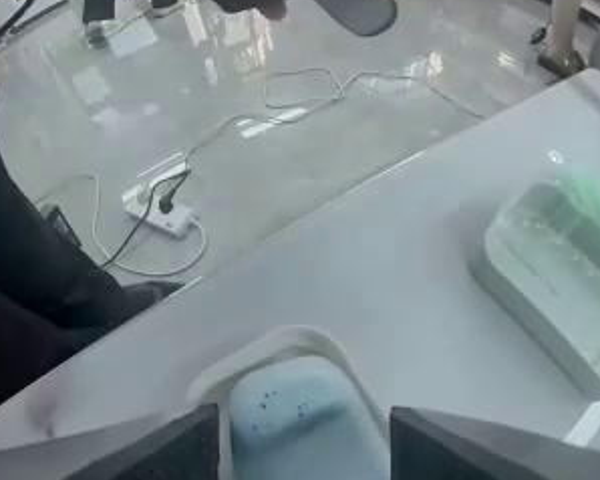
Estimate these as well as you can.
Input: Farther one, the white-rimmed tray near [256, 355] or the counter near [399, 265]?
Output: The counter is further away.
Input: Along the viewing direction, how far away is the point at [456, 253]? No need to be exact.
Output: Around 7 inches.
Input: Can you tell how far the point at [464, 69] is from the camera? No need to be exact.
Output: 45 inches.
Input: Which is closest to the camera between the point at [208, 75] and the point at [262, 277]?
Output: the point at [262, 277]
Input: camera to the point at [278, 136] distance pls
No need to be exact.
Output: It's 37 inches away.
Input: Distance of the point at [180, 307] from the lens? No need to be exact.
Output: Depth: 6 inches.
Input: depth from camera for the point at [77, 422]
No need to be exact.
Output: Maybe 5 inches.
Input: What distance is there between the point at [208, 75] and the point at [77, 422]? No need to be exact.
Output: My estimate is 54 inches.
